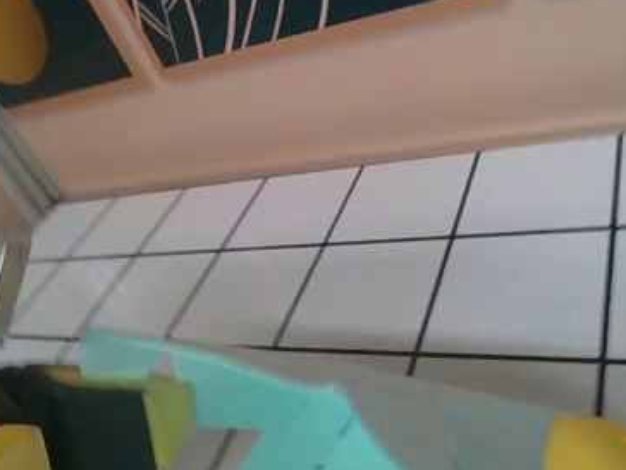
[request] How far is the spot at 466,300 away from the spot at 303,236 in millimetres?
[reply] 162
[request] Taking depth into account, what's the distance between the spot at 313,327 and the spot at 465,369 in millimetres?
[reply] 111
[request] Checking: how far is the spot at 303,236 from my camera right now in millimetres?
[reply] 537
